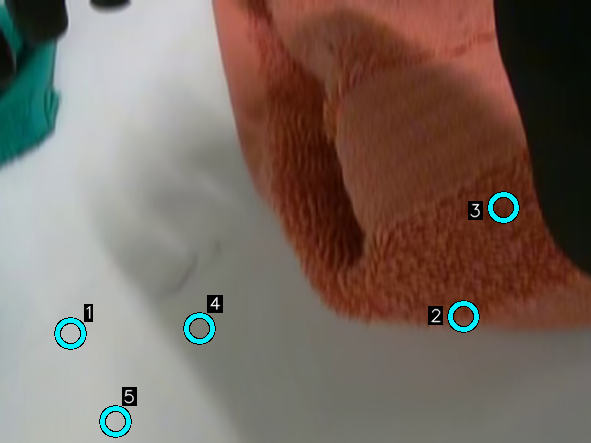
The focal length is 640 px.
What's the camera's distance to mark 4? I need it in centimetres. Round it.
Around 19 centimetres.
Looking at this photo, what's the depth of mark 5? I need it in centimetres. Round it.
Around 19 centimetres.
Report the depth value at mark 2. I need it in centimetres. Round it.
Around 13 centimetres.
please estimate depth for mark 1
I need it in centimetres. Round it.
Around 22 centimetres.
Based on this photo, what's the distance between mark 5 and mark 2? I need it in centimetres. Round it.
Around 12 centimetres.
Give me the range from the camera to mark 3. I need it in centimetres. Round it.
Around 12 centimetres.
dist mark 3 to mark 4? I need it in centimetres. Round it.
Around 10 centimetres.
